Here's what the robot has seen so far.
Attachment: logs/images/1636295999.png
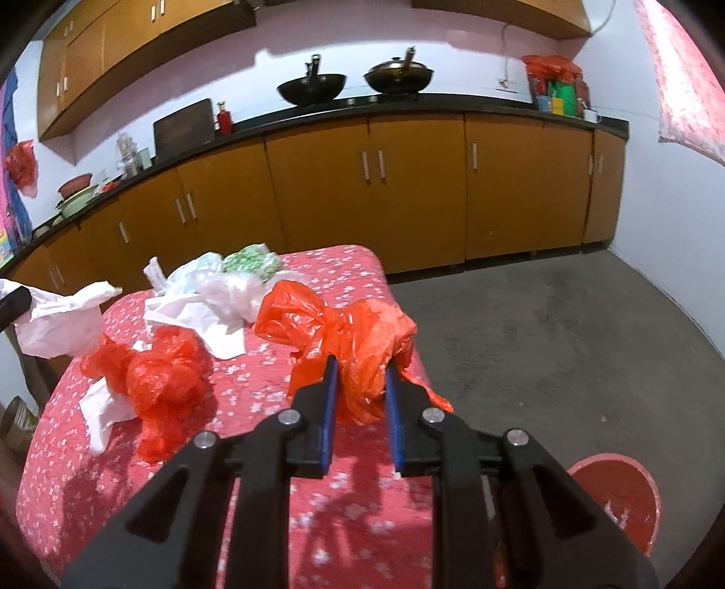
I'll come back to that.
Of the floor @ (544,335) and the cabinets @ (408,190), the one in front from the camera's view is the floor.
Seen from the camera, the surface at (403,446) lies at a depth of 69 millimetres.
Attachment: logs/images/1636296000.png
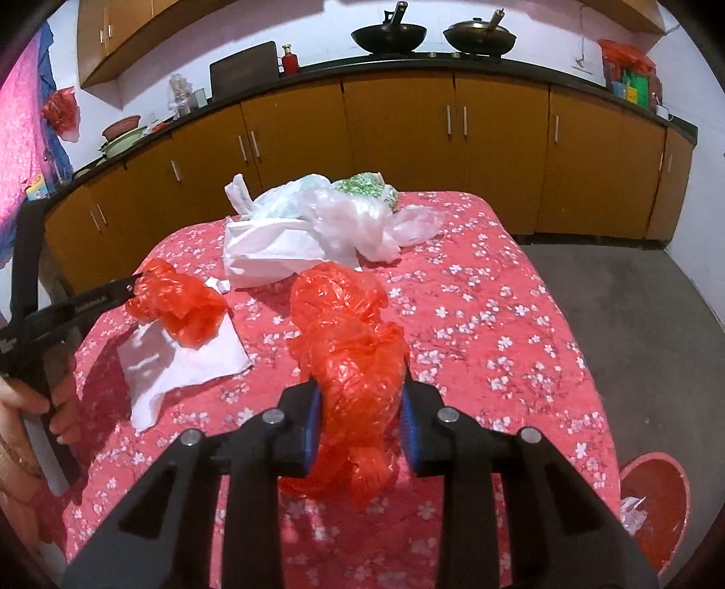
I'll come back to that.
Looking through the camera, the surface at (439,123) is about 791 millimetres away.
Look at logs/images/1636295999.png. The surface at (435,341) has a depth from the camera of 925 millimetres.
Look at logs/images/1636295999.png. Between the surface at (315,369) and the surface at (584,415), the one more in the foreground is the surface at (315,369).
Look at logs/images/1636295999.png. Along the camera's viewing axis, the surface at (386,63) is 891 millimetres out.
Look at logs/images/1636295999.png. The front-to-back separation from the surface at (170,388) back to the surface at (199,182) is 711 millimetres.
